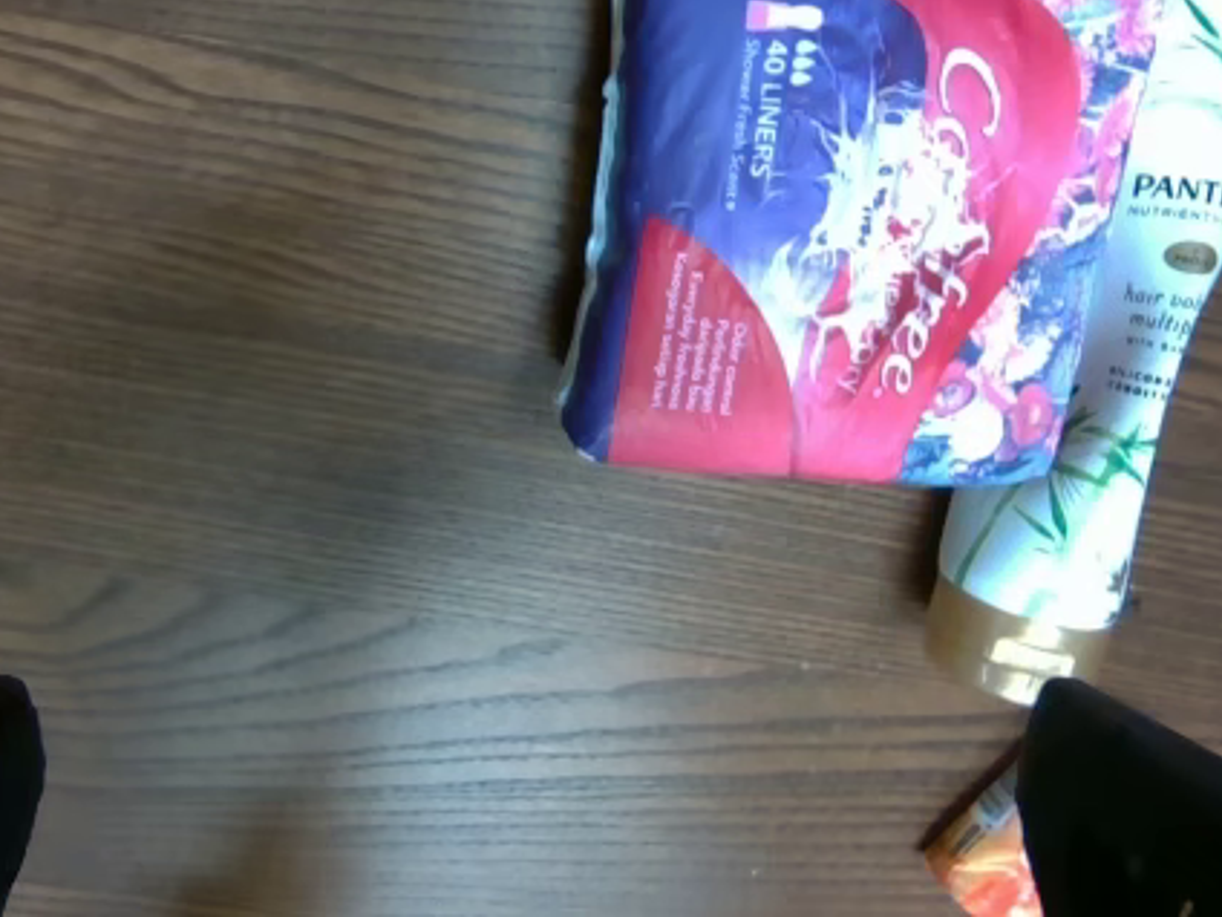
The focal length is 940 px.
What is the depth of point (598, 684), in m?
0.312
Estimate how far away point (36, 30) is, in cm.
25.3
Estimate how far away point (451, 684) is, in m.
0.310
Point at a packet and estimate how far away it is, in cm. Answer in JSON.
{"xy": [877, 82], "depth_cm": 20.8}
